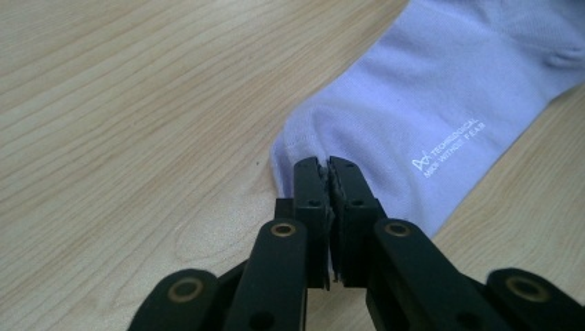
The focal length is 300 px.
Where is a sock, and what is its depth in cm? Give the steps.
Position in the image: (431, 105)
Edge pixels: (375, 43), (496, 160)
Size in pixels = sqrt((496 - 375)^2 + (160 - 43)^2) = 168 px
Real size: about 8.5 cm
Depth = focal length * real size / size in pixels = 300 * 8.5 / 168 = 15.2 cm
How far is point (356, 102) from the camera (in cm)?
14.1
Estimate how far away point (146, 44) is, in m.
0.164
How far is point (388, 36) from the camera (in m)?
0.160
